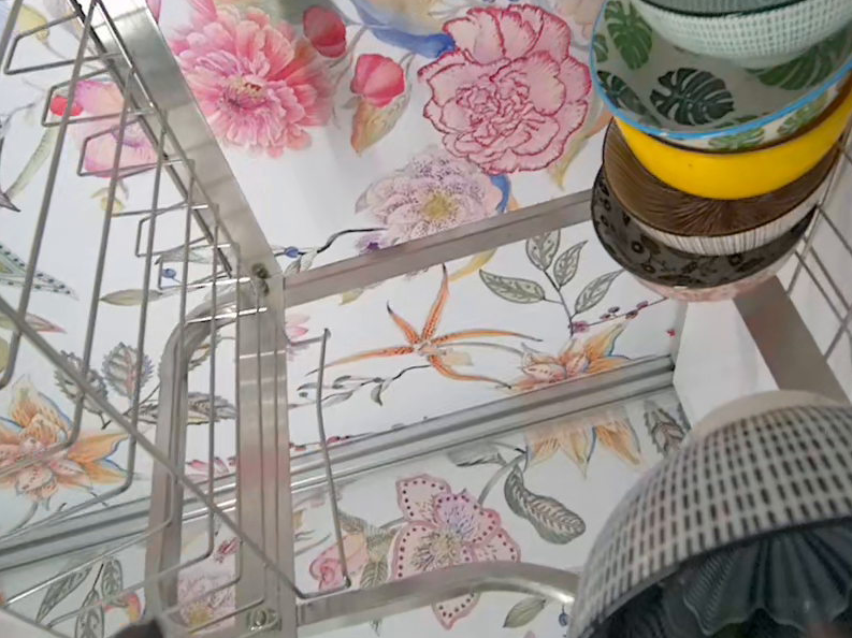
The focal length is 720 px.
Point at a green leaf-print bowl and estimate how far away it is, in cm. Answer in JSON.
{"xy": [702, 102], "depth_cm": 29.3}
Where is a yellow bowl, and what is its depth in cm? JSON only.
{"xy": [751, 173], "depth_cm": 30.1}
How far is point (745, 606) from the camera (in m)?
0.175
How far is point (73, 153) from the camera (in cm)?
49.7
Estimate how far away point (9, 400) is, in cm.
67.7
